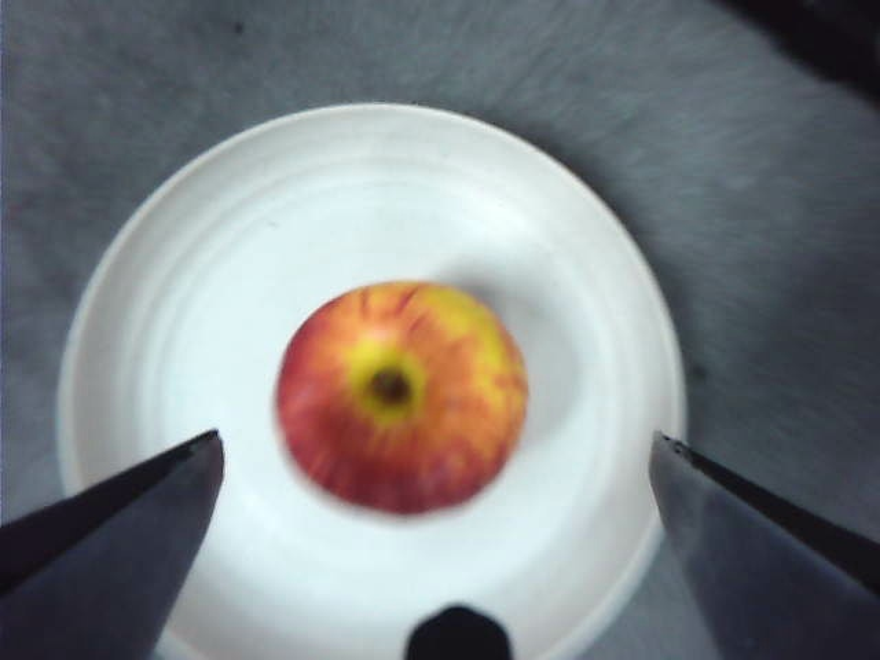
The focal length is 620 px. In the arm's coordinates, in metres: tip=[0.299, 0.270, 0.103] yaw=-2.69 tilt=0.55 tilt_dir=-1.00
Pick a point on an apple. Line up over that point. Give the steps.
Apple: pixel (400, 396)
Where the gripper would land: (455, 446)
Offset right in the picture ~ -0.014 m
Offset up in the picture ~ 0.012 m
Picture right, in the arm's axes = (cos(yaw), sin(yaw)) = (cos(-2.69), sin(-2.69)) = (-0.900, -0.436)
Picture up, in the arm's axes = (-sin(yaw), cos(yaw)) = (0.436, -0.900)
Move = offset right * picture right + offset up * picture up = -0.014 * (-0.900, -0.436) + 0.012 * (0.436, -0.900) = (0.018, -0.005) m
New position = tip + move = (0.299, 0.270) + (0.018, -0.005) = (0.317, 0.265) m
Distance to move = sqrt(0.018**2 + (-0.005)**2) = 0.019 m
Lined up already (within 0.02 m)? 0.019 < 0.02, so yes
